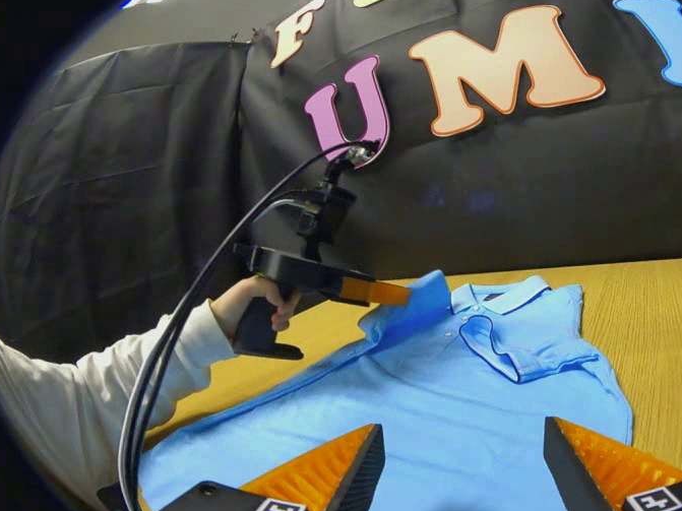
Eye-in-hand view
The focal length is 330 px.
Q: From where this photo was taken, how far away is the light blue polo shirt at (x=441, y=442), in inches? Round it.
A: It's roughly 8 in from the lens.
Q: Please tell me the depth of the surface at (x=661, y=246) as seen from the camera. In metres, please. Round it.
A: The depth is 0.36 m.
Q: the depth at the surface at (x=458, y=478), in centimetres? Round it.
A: Looks like 16 cm.
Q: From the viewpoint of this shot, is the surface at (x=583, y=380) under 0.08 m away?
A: no
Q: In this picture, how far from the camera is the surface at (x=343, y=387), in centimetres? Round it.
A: About 34 cm.
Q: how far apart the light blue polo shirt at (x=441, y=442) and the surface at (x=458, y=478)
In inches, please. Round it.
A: Somewhere around 2 in.
